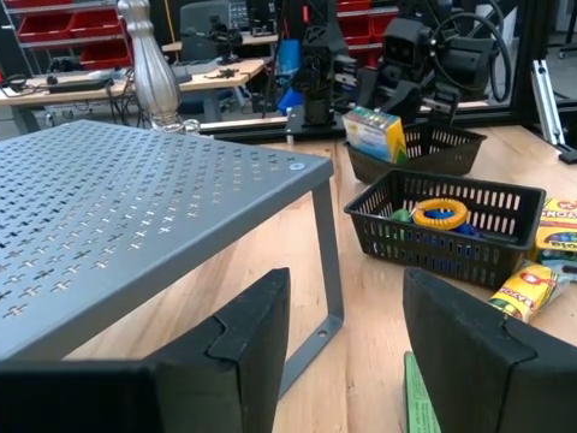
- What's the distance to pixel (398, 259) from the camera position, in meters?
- About 0.354 m from the camera.
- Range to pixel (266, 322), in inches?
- About 3.0 in.
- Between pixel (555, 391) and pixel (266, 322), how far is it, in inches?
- 1.9 in or so.
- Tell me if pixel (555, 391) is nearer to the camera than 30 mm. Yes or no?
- no
